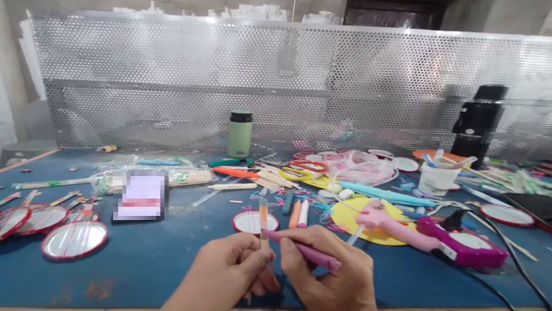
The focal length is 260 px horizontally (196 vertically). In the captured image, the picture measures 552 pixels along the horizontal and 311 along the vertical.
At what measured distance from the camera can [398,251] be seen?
1.310 ft

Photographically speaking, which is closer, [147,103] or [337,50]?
[147,103]

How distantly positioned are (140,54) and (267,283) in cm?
76.7

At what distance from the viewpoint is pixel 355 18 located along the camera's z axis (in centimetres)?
234.2

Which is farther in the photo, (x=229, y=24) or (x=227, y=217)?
(x=229, y=24)

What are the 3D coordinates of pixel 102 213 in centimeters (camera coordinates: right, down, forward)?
(-29.4, 12.9, 41.1)

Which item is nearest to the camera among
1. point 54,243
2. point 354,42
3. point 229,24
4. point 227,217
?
point 54,243

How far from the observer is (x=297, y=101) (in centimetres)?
90.8

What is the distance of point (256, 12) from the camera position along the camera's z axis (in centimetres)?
205.4

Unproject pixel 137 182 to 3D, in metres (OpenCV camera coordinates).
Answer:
(-0.272, 0.070, 0.480)

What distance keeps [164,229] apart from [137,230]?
4.0 cm

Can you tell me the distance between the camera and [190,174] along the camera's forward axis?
0.566 m

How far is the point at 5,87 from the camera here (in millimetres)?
2022

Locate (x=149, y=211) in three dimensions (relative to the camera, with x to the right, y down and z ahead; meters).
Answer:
(-0.208, 0.120, 0.409)

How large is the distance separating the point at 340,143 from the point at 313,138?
0.379 feet

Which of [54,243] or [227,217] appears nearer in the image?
[54,243]

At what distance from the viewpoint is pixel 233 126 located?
2.438 feet

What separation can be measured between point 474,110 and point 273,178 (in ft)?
2.200

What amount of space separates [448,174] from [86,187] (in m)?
0.773

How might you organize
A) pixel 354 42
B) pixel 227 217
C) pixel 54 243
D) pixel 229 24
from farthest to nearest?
pixel 354 42, pixel 229 24, pixel 227 217, pixel 54 243

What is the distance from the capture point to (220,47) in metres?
0.725

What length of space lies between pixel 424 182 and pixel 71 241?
0.678m

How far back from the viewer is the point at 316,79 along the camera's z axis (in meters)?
0.850
